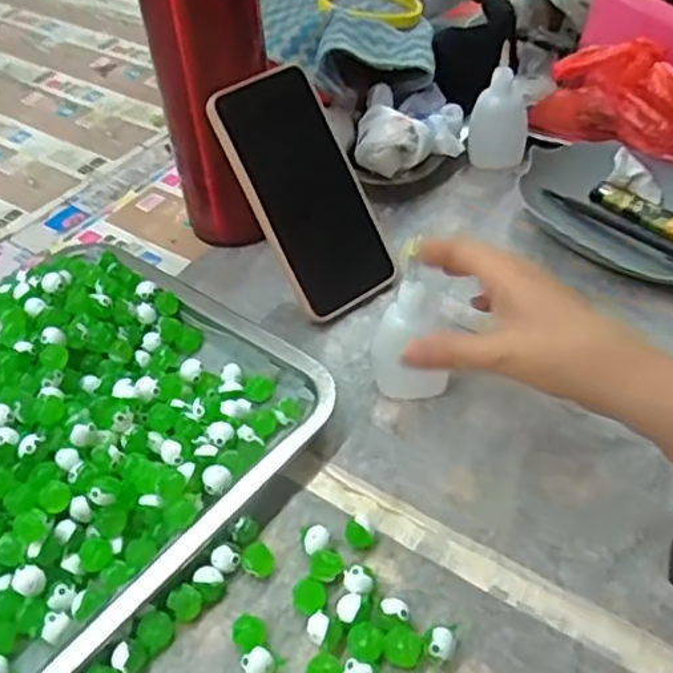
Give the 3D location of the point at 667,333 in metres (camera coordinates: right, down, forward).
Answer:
(0.202, -0.003, 0.473)

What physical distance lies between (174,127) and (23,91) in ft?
1.159

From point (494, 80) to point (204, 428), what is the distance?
13.94 inches

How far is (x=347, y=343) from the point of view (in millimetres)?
486

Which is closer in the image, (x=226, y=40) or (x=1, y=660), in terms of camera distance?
(x=1, y=660)

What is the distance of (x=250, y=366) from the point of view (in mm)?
465

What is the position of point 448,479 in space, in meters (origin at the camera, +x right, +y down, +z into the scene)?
(0.060, 0.076, 0.412)

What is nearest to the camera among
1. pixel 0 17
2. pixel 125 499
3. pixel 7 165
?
pixel 125 499

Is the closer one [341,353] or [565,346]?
[565,346]

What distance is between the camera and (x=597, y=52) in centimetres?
55.9

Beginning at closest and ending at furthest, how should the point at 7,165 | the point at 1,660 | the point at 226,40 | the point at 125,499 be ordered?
the point at 1,660, the point at 125,499, the point at 226,40, the point at 7,165

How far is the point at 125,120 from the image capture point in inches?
28.01

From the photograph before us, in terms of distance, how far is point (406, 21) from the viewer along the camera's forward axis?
0.639 m

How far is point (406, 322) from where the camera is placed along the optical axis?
0.412 m

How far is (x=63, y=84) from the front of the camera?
2.538ft

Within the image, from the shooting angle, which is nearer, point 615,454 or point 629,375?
point 629,375

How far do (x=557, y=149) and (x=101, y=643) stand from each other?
470 mm

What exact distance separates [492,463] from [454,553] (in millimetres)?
58

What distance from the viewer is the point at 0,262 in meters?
0.566

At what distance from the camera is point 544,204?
0.554 metres

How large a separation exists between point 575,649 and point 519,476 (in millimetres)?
90

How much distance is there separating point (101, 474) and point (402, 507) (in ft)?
0.516

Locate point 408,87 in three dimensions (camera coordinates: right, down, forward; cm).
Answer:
(5.7, -19.9, 59.2)
